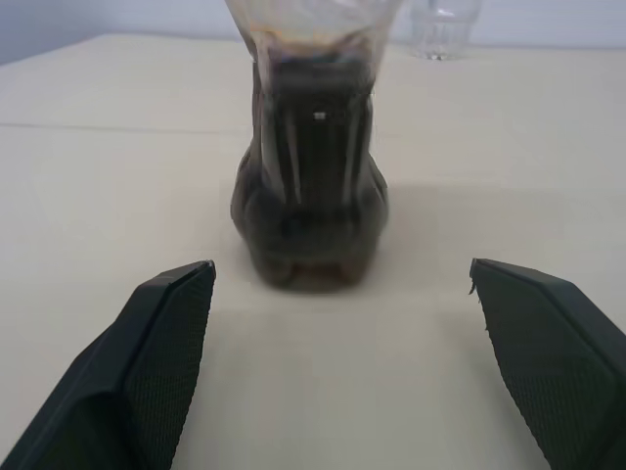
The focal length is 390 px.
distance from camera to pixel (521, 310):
79 millimetres.
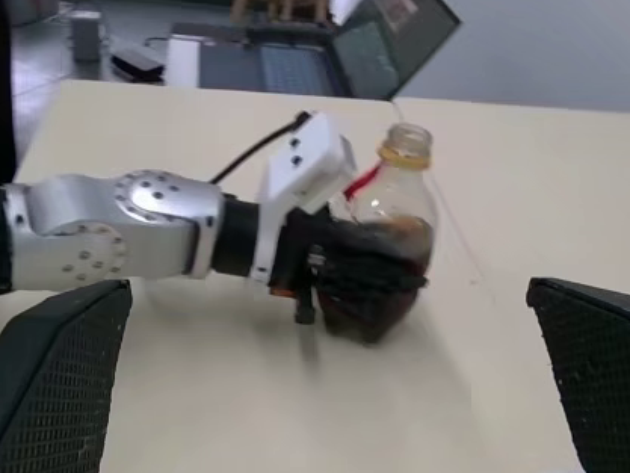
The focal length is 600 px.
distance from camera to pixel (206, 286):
423 millimetres.
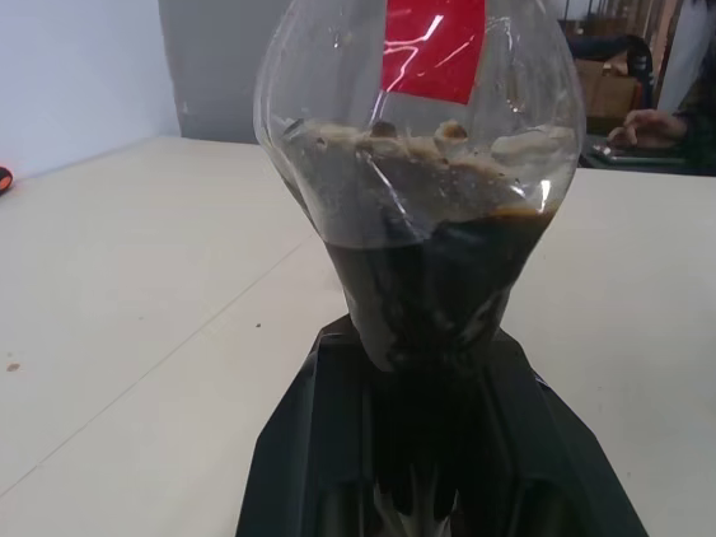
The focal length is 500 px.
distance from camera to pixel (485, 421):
64 millimetres.
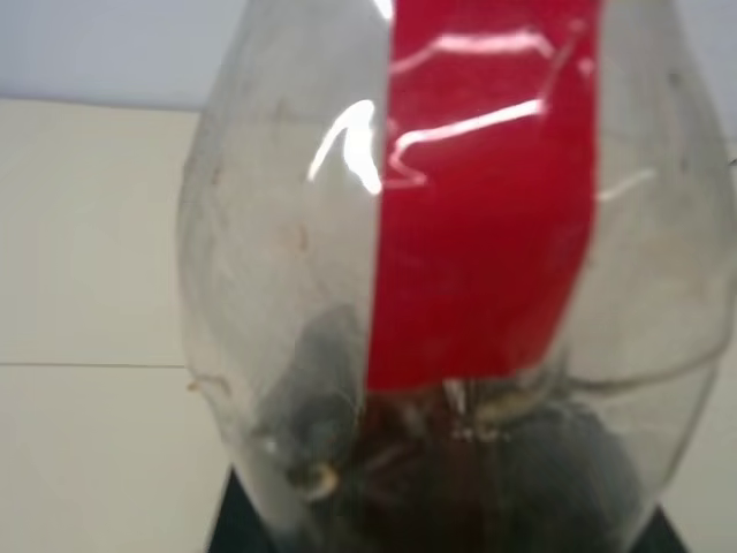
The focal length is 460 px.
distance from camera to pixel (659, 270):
206 millimetres.
